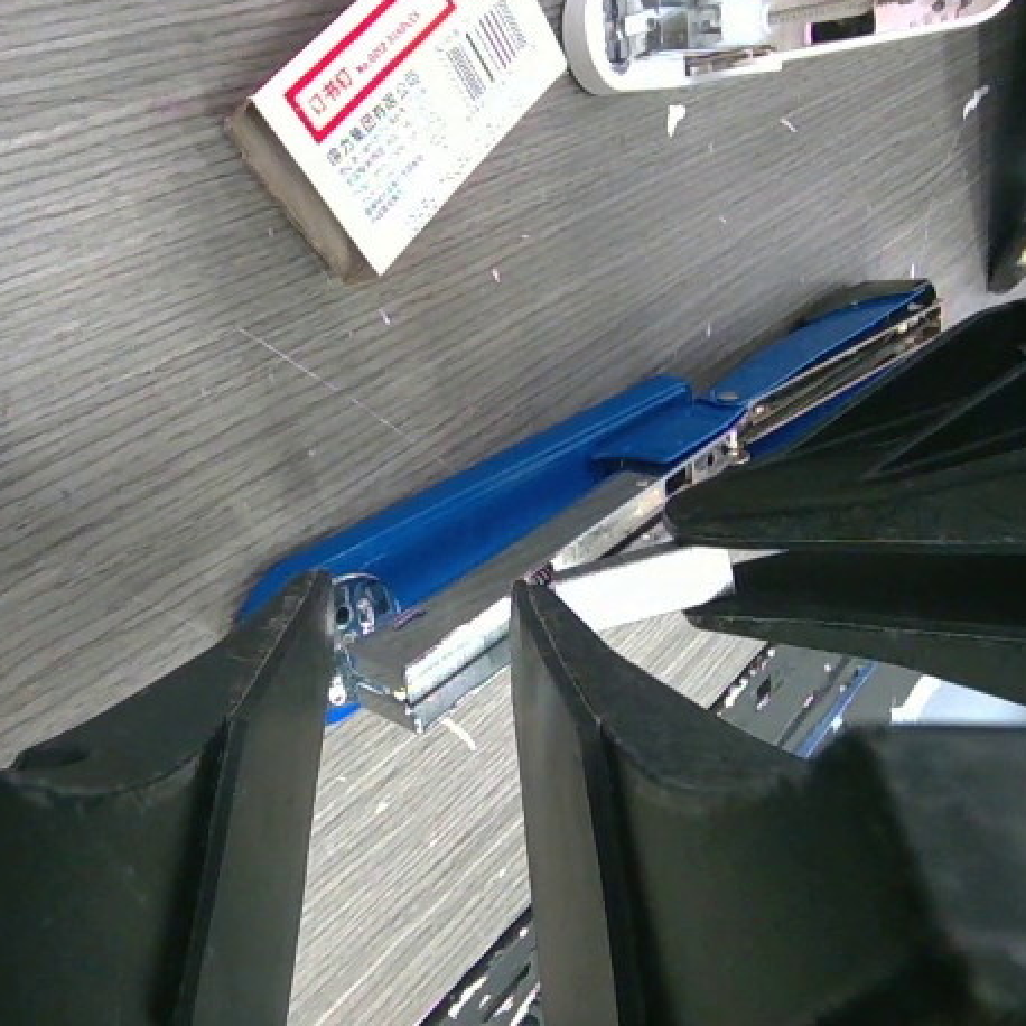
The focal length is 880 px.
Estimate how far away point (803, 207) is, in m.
0.297
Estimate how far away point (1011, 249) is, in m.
0.415
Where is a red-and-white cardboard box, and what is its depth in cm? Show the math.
Position in the image: (381, 117)
Edge pixels: (337, 18), (474, 169)
Size in the image = √((474 − 337)² + (169 − 18)²) = 204 px
True size ≈ 3.7 cm
Distance from the camera = focal length × true size ÷ size in the image = 880 × 3.7 ÷ 204 = 16.0 cm
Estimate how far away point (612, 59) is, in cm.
20.8
